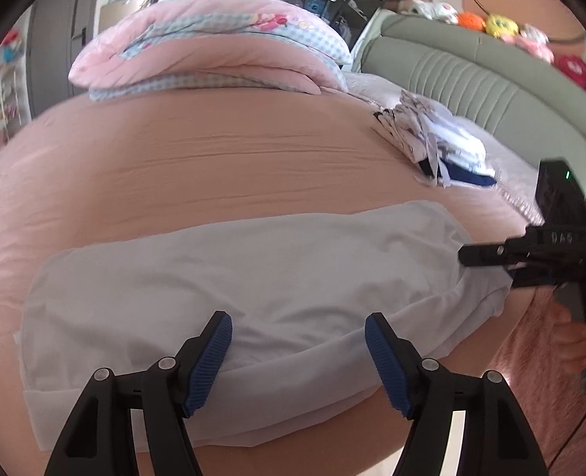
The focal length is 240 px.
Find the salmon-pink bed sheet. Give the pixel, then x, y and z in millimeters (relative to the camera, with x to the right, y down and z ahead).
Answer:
[222,159], at (-87, -97, 281)

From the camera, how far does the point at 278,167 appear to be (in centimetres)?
28.3

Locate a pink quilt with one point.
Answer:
[207,49]

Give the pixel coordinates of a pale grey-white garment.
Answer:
[238,273]

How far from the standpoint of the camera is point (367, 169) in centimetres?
32.3

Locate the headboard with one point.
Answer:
[478, 85]

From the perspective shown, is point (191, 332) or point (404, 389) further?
point (191, 332)

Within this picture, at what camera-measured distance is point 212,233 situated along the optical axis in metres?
0.168

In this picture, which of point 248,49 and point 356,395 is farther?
point 248,49

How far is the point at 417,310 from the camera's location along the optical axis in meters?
0.128

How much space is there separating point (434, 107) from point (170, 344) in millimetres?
462

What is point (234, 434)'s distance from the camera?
0.286ft

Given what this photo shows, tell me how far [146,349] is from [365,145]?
0.425m

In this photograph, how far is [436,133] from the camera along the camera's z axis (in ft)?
1.047

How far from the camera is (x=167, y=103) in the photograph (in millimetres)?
466

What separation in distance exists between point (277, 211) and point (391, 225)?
0.336ft

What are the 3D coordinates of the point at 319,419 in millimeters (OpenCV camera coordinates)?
(14, 97, 103)

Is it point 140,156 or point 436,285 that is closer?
point 436,285

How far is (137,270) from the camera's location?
0.453 feet

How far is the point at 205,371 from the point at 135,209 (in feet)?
0.619

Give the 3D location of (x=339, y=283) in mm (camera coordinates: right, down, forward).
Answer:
(30, 28, 148)
